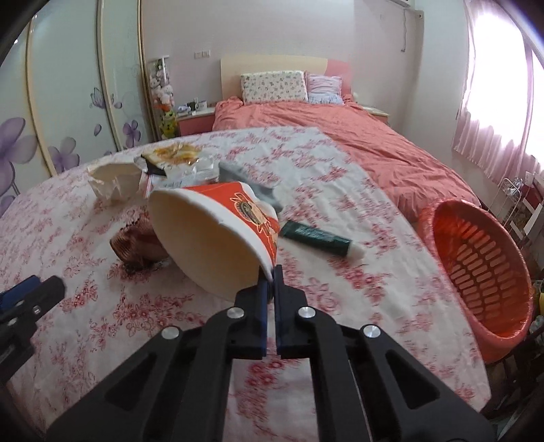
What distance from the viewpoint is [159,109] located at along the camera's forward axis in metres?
1.866

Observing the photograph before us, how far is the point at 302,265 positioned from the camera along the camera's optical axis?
0.176m

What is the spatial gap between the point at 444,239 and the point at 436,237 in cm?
2.8

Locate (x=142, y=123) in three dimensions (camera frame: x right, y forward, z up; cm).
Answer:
(-140.1, 177.8, 107.5)

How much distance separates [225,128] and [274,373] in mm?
1503

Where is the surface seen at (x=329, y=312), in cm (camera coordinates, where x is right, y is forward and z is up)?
(4.4, 14.2, -6.8)

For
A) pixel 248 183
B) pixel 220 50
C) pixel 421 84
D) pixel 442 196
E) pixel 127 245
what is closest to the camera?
pixel 127 245

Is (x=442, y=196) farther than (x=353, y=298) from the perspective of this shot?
Yes

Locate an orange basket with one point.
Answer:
(483, 265)

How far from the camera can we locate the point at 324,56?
183.3 centimetres

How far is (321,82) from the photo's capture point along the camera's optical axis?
6.246 ft

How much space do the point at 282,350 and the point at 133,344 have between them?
0.422 ft

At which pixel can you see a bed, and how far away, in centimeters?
(340, 136), 119.2 centimeters

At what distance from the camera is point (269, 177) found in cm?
28.4

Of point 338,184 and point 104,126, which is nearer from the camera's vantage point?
point 338,184

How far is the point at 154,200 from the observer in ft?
0.367

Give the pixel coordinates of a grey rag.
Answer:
(258, 190)

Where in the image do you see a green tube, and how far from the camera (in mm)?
(320, 238), 187 mm

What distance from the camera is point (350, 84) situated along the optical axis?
79.30 inches

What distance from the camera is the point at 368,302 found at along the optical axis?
14.6cm

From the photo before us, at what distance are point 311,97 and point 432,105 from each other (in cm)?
176.3

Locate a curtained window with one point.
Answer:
(500,102)
